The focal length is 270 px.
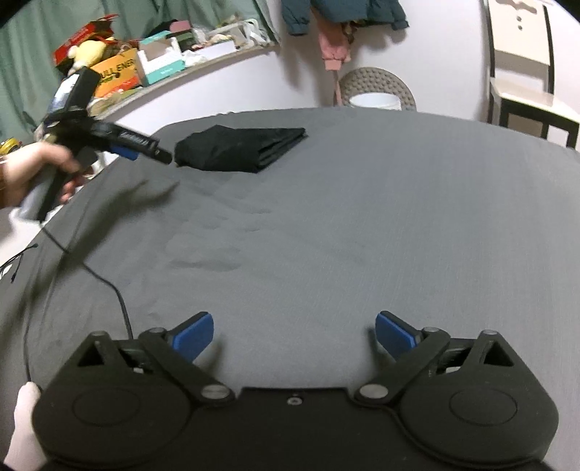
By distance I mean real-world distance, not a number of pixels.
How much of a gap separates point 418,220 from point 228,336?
191 millimetres

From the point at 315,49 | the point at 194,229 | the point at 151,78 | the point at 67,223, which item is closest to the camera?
the point at 194,229

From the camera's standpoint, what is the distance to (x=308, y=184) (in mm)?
306

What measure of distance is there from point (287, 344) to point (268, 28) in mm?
1349

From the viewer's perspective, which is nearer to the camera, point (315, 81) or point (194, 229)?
point (194, 229)

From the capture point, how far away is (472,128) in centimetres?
33.4

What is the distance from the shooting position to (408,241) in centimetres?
21.8

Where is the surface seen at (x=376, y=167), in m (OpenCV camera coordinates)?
(0.095, -0.100, 0.302)

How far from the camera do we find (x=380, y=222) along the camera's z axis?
0.24 meters

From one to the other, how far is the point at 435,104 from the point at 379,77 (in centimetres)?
35.8

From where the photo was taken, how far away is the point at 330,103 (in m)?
1.55

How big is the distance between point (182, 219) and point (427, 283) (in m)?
0.28

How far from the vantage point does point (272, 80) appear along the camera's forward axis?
3.743 ft

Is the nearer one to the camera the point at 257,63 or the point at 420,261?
the point at 420,261

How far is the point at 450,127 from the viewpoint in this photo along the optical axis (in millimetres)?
343

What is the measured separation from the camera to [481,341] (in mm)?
75

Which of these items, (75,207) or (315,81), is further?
(315,81)

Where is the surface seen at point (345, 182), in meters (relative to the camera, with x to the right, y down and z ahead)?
(0.055, -0.077, 0.293)

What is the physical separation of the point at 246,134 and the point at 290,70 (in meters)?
1.09

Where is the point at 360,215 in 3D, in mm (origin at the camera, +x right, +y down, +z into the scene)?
(61, -35, 253)

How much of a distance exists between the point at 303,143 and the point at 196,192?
0.563ft

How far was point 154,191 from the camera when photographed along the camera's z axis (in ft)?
1.31

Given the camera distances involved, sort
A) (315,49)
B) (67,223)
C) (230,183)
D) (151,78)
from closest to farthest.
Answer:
(230,183)
(67,223)
(151,78)
(315,49)
